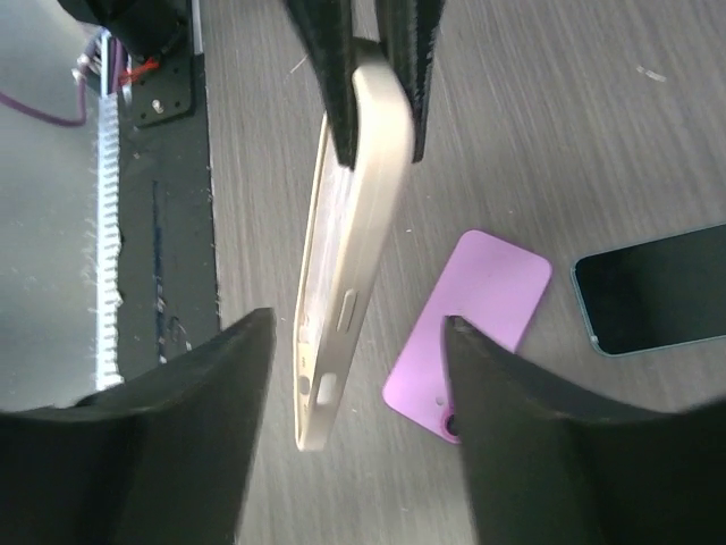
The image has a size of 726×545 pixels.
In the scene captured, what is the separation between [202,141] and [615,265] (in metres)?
0.370

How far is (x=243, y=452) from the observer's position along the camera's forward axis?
11.7 cm

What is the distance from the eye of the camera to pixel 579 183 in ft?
1.066

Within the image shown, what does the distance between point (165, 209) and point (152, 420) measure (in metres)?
0.393

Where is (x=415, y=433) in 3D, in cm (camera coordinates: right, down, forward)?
(3.7, 11.5, 31.8)

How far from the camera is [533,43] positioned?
0.358m

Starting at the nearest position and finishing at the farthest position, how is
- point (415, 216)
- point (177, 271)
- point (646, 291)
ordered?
point (646, 291) → point (415, 216) → point (177, 271)

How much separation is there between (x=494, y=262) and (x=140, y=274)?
31.4 centimetres

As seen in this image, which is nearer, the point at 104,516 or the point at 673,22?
the point at 104,516

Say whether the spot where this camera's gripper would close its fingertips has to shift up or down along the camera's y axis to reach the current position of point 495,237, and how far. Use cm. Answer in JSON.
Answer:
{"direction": "up", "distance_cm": 4.3}

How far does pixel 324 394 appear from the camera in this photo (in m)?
0.152

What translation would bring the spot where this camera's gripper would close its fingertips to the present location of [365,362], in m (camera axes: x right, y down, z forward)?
(0.004, 0.051, 0.189)

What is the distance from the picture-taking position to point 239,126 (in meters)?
0.418

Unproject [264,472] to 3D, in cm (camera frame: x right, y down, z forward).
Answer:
(-7.7, 15.5, 34.1)

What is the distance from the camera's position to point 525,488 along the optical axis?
0.248ft

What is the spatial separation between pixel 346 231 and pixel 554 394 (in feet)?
0.187

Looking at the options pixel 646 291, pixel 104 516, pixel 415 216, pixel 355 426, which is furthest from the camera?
pixel 415 216

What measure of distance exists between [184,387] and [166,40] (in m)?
0.469

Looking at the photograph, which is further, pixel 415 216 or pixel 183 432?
pixel 415 216

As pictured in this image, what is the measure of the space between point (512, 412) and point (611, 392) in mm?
254

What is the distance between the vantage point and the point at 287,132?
0.402 meters

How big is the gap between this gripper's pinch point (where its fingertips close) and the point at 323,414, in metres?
0.038

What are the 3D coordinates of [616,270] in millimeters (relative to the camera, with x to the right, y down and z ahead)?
(171, -1, 300)

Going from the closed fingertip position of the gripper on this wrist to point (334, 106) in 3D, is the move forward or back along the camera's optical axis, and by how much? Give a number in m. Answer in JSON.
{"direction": "back", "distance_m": 0.031}

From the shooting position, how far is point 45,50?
0.516 metres

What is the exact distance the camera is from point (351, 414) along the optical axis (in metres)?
0.333

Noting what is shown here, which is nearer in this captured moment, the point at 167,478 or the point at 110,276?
the point at 167,478
